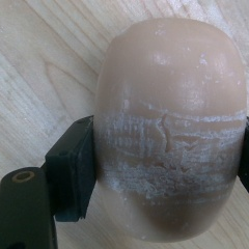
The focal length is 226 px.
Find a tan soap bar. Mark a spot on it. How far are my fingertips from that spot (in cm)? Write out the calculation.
Where the fingertips would meet: pixel (170, 137), depth ≈ 11.2 cm
Tan soap bar: pixel (171, 130), depth ≈ 6.5 cm
Forward = object depth - fingertip depth = 6.5 - 11.2 = -4.7 cm
Right of the fingertips ≈ -0.3 cm
Down from the fingertips ≈ -0.5 cm
Distance = sqrt(forward^2 + right^2 + down^2) = sqrt((-4.7)^2 + (-0.3)^2 + (-0.5)^2) = 4.7 cm
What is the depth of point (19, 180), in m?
0.062
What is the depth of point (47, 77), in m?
0.099
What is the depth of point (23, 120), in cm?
10.4
